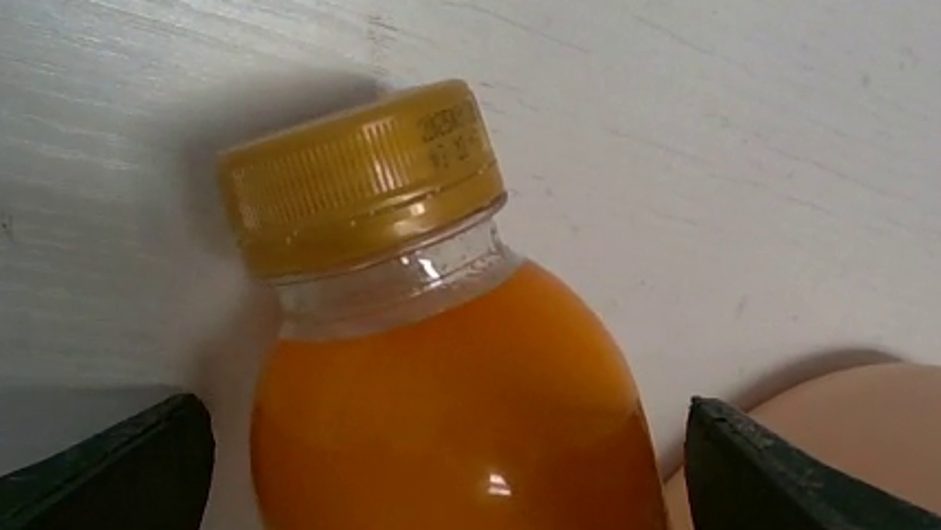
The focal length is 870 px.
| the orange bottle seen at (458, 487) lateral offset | right 4 millimetres |
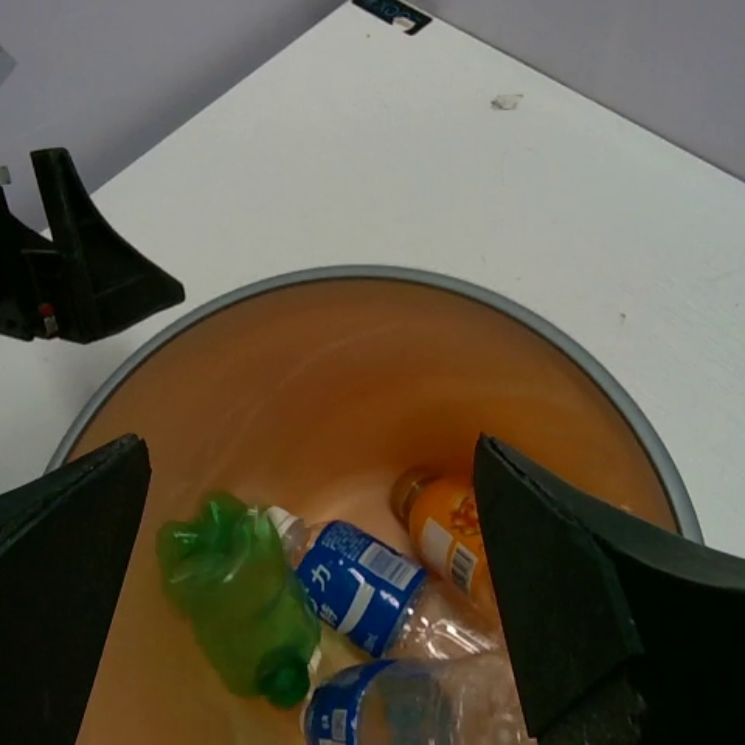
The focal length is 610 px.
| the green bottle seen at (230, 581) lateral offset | left 47 millimetres |
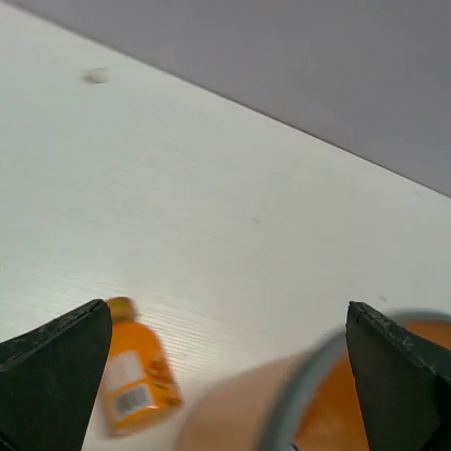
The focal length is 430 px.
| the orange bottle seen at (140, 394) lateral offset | left 79 millimetres |
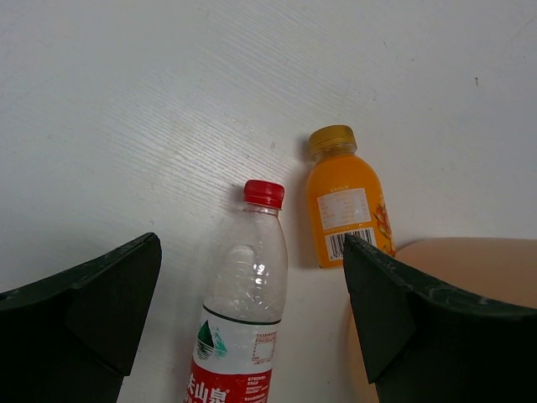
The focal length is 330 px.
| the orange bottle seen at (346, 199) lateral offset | right 69 millimetres |
